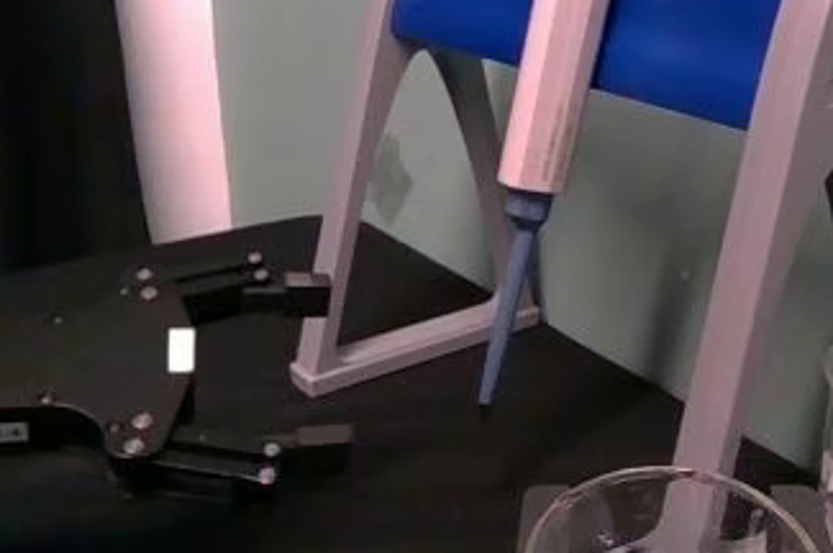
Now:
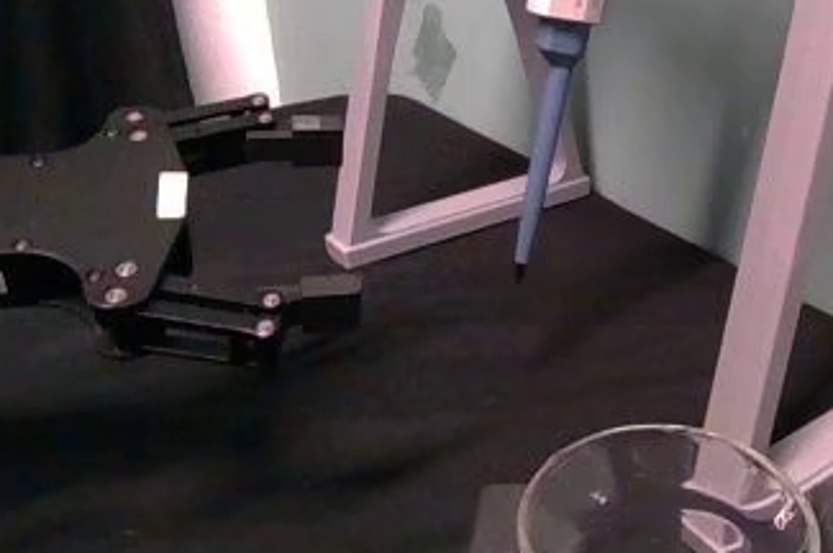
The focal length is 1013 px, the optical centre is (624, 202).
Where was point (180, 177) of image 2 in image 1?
[188, 333]
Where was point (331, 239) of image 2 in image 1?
[296, 368]
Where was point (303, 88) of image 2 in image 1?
[258, 211]
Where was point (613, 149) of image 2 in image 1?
[562, 285]
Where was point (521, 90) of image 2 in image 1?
[476, 223]
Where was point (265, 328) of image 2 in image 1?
[266, 476]
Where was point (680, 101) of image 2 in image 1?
[627, 244]
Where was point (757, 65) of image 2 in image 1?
[698, 217]
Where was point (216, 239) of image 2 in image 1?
hidden
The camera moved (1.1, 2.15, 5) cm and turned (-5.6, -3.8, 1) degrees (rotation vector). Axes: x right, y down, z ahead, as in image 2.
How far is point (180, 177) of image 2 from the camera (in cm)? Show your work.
In image 1: (188, 333)
Lens distortion: small
With the camera's turn undone = (188, 333) rotated by (5.6, 3.8, -1) degrees = (270, 238)
Disparity in x = 270 - 180 = 90 px
Pixels from centre = 270 - 624 = -354 px
Depth = (focal length * move right - pixels from centre * move ahead) / disparity = (1013 * 1.1 - (-354) * 5) / 90 = (1114.3 - (-1770)) / 90 = 2884.3 / 90 = 32.0 cm
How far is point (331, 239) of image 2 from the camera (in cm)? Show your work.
In image 1: (296, 368)
Lens distortion: small
With the camera's turn undone = (296, 368) rotated by (5.6, 3.8, -1) degrees = (374, 270)
Disparity in x = 374 - 331 = 43 px
Pixels from centre = 374 - 624 = -250 px
Depth = (focal length * move right - pixels from centre * move ahead) / disparity = (1013 * 1.1 - (-250) * 5) / 43 = (1114.3 - (-1250)) / 43 = 2364.3 / 43 = 55.0 cm
